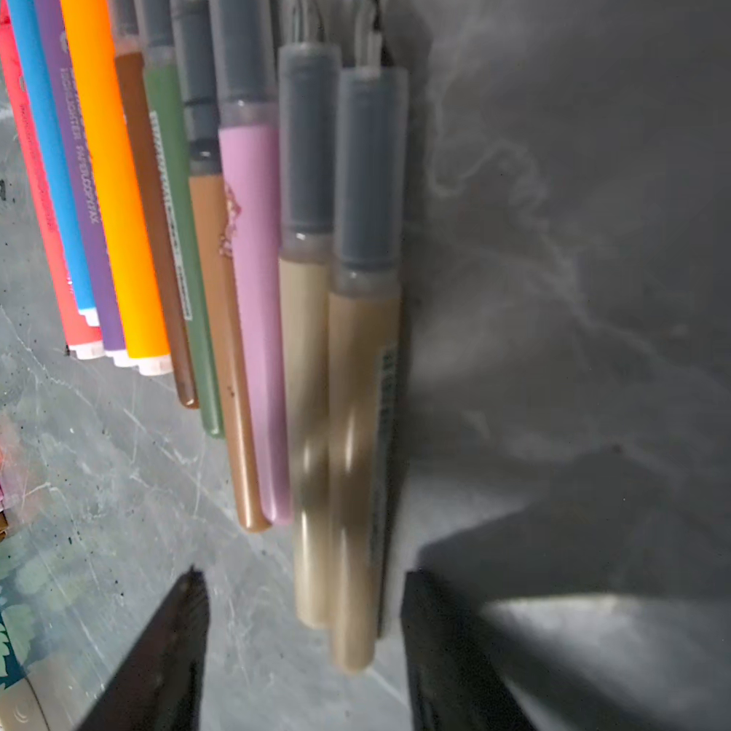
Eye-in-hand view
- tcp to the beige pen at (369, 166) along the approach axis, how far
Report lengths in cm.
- 1.4 cm.
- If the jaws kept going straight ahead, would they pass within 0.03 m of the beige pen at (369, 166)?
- Nope.
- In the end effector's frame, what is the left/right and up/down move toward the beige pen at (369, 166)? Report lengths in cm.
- 1.1 cm to the right; 7.3 cm up.
